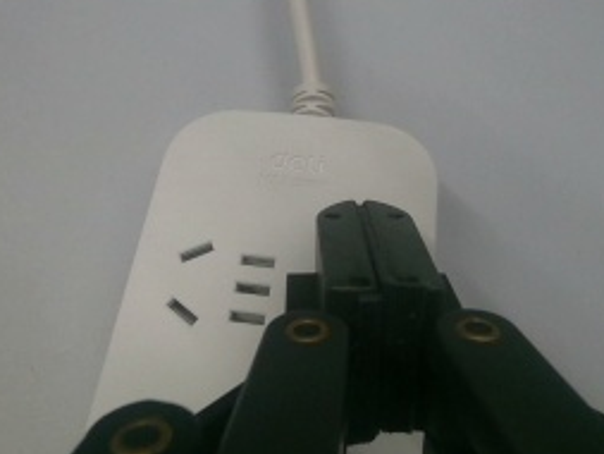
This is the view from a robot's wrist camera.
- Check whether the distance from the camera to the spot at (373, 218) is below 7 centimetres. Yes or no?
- No
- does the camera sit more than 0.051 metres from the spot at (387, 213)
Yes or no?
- Yes
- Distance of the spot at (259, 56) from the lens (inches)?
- 7.0 inches
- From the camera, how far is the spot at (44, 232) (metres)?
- 0.155 metres
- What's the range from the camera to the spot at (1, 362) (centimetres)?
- 14.0 centimetres
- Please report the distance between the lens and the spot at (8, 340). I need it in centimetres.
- 14.3 centimetres
